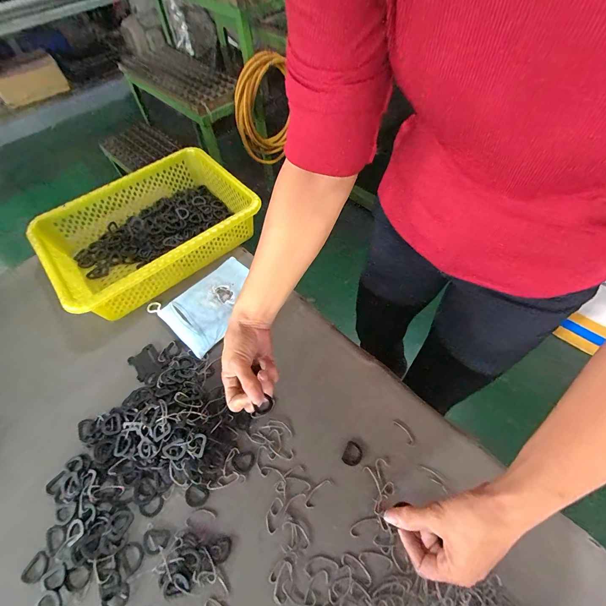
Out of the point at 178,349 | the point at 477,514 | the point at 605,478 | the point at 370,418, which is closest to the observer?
the point at 605,478

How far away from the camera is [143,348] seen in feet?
1.643

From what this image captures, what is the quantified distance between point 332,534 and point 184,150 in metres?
0.719

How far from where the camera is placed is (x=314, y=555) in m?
0.352

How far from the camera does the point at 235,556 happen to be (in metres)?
0.357

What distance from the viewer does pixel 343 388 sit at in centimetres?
45.3

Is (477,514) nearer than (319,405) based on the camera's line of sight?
Yes

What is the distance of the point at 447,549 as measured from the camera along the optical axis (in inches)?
10.67

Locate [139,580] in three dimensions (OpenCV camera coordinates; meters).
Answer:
(-0.186, 0.316, 0.348)

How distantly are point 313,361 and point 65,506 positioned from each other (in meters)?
0.367

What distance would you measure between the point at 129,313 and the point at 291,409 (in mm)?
329

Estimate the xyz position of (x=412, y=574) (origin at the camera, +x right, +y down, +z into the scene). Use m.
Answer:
(0.122, 0.303, 0.341)

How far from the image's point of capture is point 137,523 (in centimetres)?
37.4

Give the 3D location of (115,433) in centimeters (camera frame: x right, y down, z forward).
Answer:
(-26.1, 18.2, 42.5)

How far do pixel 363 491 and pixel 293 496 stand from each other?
3.43 inches

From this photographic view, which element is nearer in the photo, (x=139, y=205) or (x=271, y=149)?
(x=139, y=205)

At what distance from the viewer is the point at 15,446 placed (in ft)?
1.412

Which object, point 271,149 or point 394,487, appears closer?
point 394,487

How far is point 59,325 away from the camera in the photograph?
56.4 centimetres

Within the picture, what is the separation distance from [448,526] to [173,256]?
49.0 centimetres

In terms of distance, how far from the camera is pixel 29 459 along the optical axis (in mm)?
419

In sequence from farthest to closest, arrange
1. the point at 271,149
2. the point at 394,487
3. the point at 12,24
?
the point at 12,24 → the point at 271,149 → the point at 394,487

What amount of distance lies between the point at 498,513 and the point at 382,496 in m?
0.158
